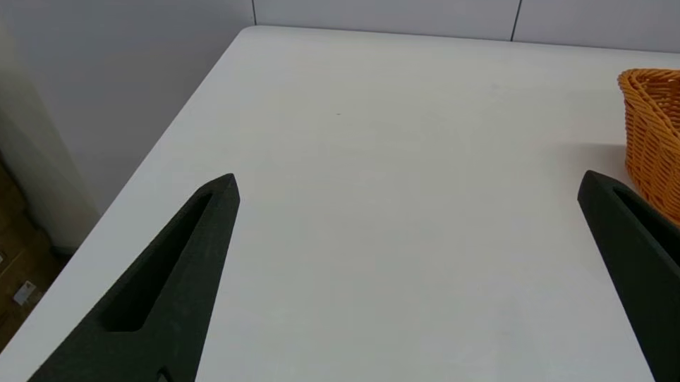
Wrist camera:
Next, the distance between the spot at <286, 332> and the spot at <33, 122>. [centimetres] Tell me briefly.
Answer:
92.8 cm or so.
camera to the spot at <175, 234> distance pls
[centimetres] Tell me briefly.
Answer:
About 9.4 cm from the camera.
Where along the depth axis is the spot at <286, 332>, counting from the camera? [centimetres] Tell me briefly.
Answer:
Close to 30.9 cm.
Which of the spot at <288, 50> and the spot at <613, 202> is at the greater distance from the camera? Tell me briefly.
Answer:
The spot at <288, 50> sits farther back.
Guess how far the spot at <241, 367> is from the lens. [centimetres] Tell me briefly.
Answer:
Close to 29.0 cm.
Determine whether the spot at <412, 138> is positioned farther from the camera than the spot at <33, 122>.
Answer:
no
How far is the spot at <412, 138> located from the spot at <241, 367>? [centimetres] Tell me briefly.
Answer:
Close to 29.3 cm.
